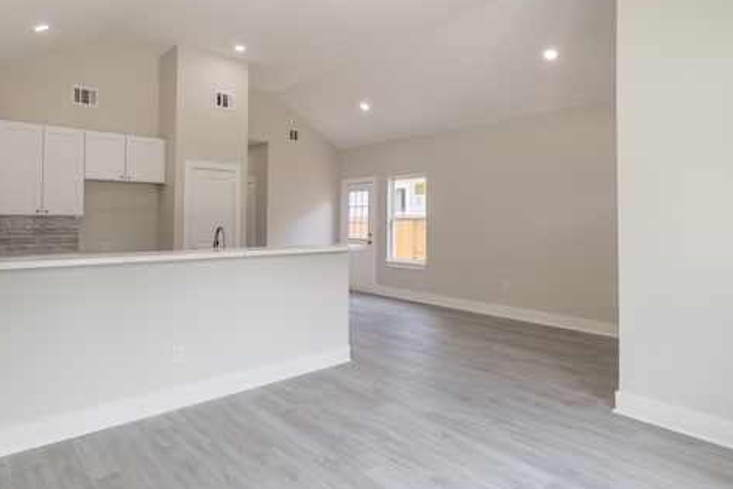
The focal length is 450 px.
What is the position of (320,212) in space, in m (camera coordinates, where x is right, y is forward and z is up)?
(-0.84, 8.15, 0.60)

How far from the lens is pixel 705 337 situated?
2724 millimetres

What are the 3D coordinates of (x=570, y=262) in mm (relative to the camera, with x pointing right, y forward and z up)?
(2453, 5492, -201)

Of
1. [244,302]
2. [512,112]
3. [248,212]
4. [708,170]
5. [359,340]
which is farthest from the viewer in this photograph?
[248,212]

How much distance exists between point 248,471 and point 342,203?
6.38m

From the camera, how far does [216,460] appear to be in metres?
2.43

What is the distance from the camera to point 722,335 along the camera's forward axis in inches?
105

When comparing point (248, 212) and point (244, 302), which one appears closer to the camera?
point (244, 302)

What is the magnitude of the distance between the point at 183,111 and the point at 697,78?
4.96 meters

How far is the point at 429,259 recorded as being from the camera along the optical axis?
7.08 meters

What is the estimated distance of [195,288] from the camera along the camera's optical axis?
10.4 ft

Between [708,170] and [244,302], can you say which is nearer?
[708,170]

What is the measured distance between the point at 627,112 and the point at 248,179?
6.11 meters

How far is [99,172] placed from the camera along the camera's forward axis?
16.4 feet

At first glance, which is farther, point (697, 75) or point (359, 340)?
point (359, 340)

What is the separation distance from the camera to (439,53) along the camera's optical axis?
5114 millimetres

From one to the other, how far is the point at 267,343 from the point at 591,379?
260cm

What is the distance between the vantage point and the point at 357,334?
511cm

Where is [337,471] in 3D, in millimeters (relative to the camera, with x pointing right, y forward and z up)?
(-147, 2339, -1132)

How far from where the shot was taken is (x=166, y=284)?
3.02m

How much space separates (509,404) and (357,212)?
541cm

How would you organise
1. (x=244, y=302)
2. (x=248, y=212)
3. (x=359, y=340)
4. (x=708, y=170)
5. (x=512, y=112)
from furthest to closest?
1. (x=248, y=212)
2. (x=512, y=112)
3. (x=359, y=340)
4. (x=244, y=302)
5. (x=708, y=170)

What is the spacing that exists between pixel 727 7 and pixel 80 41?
18.5ft
